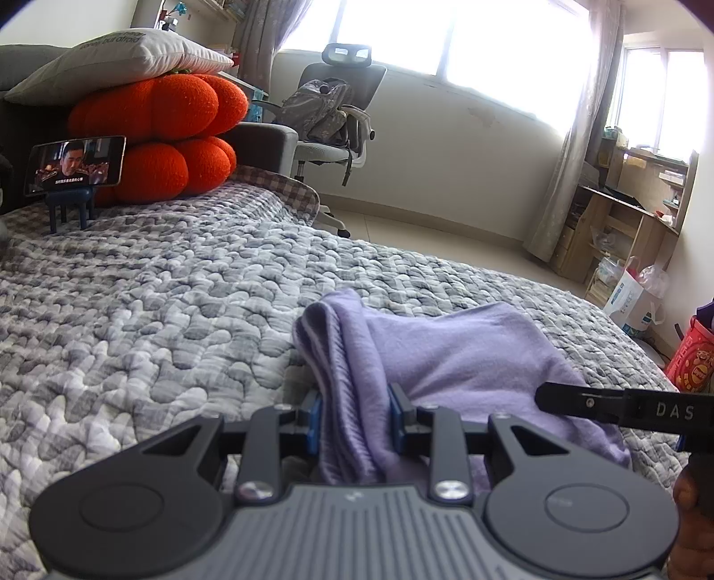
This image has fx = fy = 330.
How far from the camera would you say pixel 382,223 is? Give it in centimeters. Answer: 215 centimeters
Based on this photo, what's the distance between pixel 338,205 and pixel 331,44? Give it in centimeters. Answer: 111 centimeters
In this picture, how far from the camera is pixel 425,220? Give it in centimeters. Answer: 230 centimeters
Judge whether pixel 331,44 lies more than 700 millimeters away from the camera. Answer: Yes
